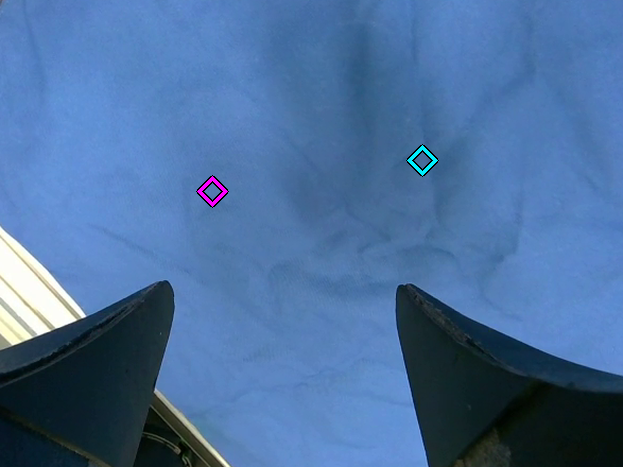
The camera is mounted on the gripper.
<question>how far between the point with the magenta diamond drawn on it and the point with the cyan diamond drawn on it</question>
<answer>Just about 0.113 m.</answer>
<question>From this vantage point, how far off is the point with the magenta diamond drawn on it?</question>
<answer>The camera is 0.232 m from the point with the magenta diamond drawn on it.</answer>
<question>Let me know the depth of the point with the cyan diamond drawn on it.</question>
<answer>Somewhere near 0.206 m.</answer>
